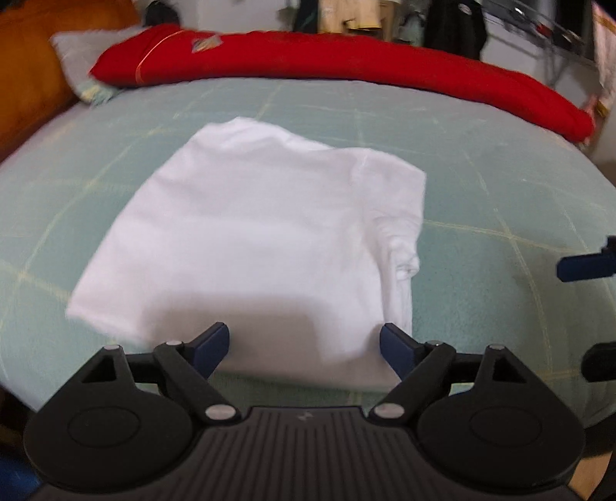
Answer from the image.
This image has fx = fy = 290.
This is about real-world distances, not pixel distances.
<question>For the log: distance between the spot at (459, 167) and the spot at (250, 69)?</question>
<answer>58.7 cm.</answer>
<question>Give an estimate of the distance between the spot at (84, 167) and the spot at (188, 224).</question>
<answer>27.7 cm.</answer>
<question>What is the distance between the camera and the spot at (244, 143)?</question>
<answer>29.5 cm.</answer>
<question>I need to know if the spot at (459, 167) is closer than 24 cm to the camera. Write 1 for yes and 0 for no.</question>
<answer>0</answer>
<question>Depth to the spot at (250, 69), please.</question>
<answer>61.4 cm.</answer>
